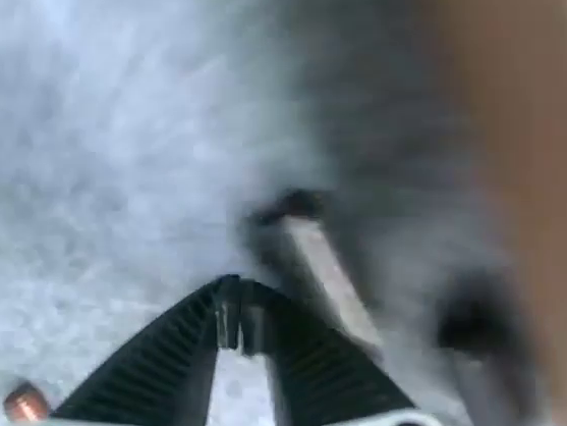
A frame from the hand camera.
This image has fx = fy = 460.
camera range to the dark-ended sleeve at <306, 247> = 5 in
point <56, 261> camera range = 5 in
depth at the bolt at <26, 401> = 5 in
point <278, 192> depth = 4 in
point <190, 322> range from camera = 4 in
3D distance between point <390, 215> and the bolt at <26, 401> = 5 in
